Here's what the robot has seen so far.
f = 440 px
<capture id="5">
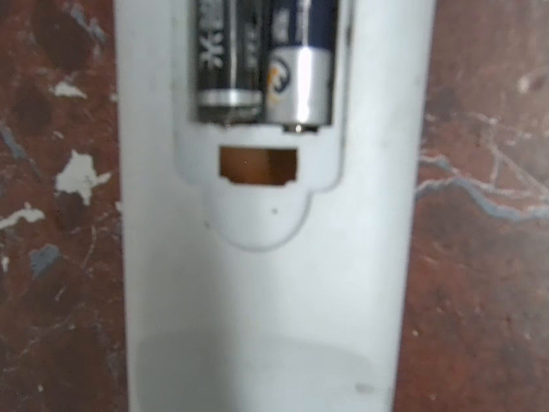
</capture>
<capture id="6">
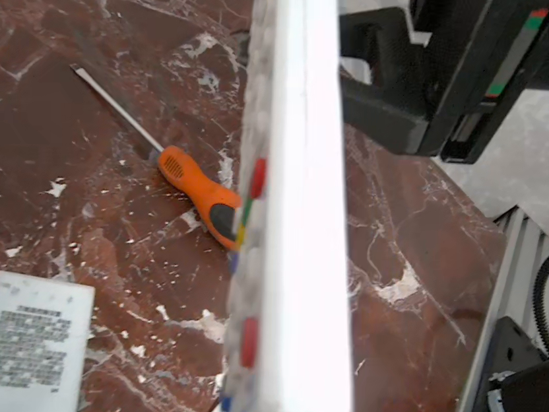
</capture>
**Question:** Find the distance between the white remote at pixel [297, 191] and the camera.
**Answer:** 80 millimetres

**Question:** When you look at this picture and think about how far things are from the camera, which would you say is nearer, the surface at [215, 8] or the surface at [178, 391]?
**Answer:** The surface at [178, 391]

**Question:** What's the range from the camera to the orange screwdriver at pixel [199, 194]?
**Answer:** 314 millimetres

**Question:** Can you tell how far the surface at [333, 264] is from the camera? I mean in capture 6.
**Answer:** 75 millimetres

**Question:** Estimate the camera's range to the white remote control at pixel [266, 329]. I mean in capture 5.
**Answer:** 70 millimetres

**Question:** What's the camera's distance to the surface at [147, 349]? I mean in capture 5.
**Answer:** 75 millimetres

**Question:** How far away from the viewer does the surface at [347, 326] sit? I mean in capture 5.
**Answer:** 70 millimetres

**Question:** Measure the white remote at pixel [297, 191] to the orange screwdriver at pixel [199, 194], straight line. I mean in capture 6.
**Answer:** 242 millimetres

